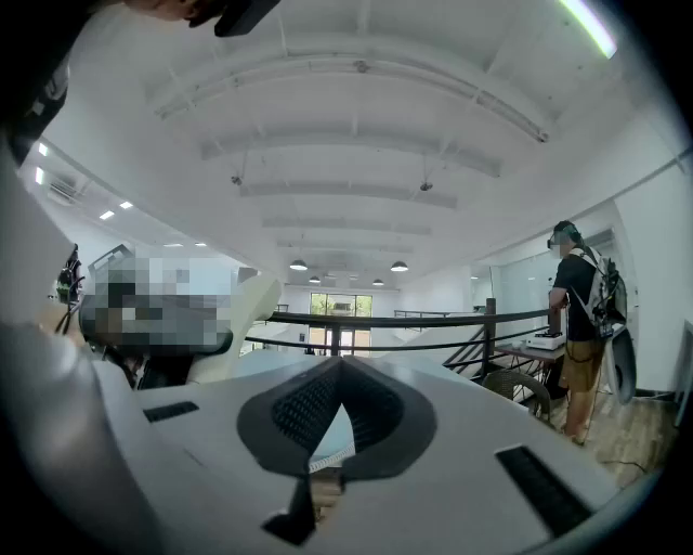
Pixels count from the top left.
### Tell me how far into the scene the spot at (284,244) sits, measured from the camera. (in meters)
5.560 m

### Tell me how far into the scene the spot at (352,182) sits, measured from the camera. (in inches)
131.2 in

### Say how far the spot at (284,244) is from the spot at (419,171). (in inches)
184.8 in

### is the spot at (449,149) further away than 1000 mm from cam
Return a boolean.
true

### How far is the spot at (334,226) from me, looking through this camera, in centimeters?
483.7 cm

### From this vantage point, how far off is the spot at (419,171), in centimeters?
279.5 cm

